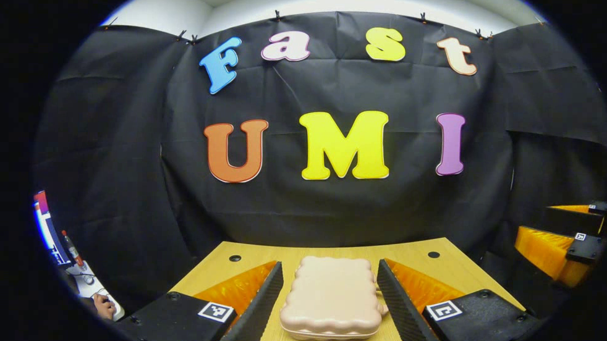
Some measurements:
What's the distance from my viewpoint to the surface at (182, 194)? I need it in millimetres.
About 829 mm from the camera.
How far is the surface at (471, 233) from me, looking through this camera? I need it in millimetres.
The camera is 659 mm from the surface at (471, 233).
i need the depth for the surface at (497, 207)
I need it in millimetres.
The camera is 605 mm from the surface at (497, 207).
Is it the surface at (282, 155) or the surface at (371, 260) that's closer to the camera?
That's the surface at (371, 260).
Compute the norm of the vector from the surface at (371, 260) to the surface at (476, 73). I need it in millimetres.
I'd say 1117 mm.
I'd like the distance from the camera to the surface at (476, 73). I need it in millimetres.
Close to 556 mm.
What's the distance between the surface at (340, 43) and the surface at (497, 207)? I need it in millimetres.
It comes to 1187 mm.
